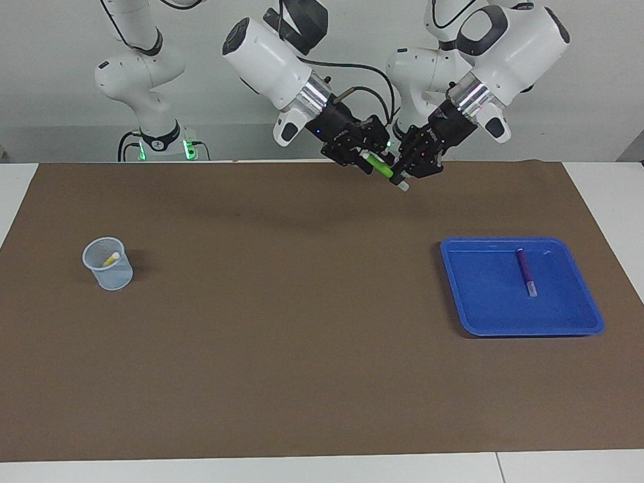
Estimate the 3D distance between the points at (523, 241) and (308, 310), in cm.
59.2
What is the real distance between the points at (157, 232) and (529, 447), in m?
0.959
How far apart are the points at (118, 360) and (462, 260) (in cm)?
84.5
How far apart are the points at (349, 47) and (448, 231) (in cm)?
92.5
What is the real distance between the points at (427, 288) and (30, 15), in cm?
163.4
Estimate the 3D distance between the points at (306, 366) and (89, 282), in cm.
55.6
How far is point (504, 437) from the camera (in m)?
0.806
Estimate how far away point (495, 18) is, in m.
0.657
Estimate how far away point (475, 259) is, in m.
1.044
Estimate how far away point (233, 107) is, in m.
1.825
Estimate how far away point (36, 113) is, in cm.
180.3
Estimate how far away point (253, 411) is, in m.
0.831
